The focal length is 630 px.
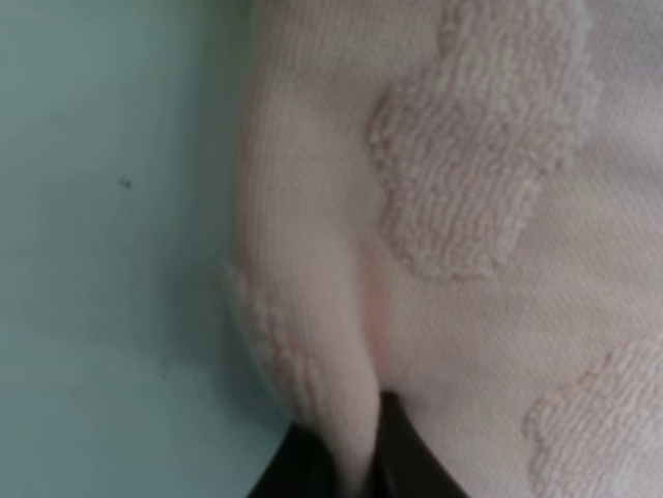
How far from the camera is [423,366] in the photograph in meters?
0.11

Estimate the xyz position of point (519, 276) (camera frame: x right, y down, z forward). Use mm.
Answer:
(30, 4, 102)

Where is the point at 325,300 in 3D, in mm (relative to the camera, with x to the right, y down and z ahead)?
(-1, 8, 97)

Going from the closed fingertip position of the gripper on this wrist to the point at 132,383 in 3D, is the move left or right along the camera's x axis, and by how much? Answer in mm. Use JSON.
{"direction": "left", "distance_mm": 41}

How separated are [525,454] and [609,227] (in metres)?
0.04

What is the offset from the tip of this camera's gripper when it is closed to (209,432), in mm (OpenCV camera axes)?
(-26, 5, 1)

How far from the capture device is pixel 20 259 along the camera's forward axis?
0.362ft

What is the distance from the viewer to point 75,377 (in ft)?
0.39

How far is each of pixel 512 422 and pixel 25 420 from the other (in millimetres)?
90

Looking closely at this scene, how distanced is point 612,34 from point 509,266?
3.7cm

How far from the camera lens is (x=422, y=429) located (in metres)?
0.11

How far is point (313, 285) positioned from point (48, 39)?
0.180 feet

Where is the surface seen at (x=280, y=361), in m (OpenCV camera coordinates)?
(-0.008, 0.017, 0.098)

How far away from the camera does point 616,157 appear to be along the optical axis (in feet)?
0.32

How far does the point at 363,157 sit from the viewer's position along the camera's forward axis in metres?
0.10

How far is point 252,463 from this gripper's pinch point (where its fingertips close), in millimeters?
22

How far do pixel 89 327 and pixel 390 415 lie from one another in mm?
57

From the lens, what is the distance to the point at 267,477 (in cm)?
8.7

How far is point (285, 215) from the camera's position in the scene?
95 mm

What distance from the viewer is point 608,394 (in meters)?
0.11
